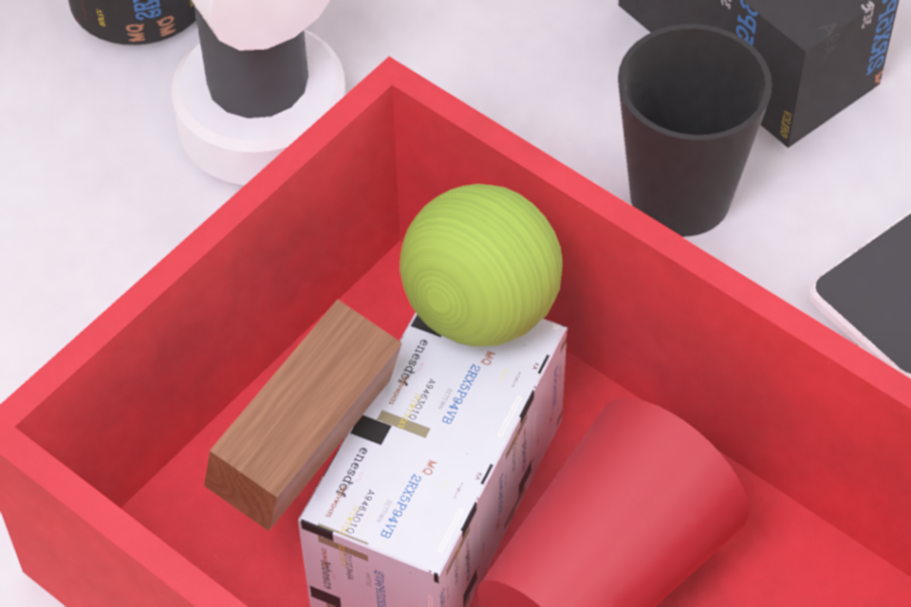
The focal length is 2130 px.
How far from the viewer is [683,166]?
1007 millimetres

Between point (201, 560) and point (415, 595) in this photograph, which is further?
point (201, 560)

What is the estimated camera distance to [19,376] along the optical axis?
1020 millimetres

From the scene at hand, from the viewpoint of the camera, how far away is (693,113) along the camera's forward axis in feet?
3.496

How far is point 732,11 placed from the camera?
1.068m

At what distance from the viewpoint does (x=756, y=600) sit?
3.095 feet

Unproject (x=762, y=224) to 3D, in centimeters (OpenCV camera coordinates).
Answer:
(15.4, -4.0, 106.8)

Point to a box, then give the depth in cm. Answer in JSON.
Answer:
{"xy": [434, 471], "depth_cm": 89.3}

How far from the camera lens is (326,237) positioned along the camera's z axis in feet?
3.264

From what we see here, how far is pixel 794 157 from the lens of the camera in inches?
43.03

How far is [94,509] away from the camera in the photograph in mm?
839

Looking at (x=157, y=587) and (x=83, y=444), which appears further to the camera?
(x=83, y=444)

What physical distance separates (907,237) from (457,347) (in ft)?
0.850

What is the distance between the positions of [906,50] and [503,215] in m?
0.347

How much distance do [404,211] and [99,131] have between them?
0.593ft

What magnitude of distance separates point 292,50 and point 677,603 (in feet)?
1.073

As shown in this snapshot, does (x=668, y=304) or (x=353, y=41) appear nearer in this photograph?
(x=668, y=304)

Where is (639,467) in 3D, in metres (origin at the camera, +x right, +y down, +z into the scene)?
(0.077, 0.069, 0.895)
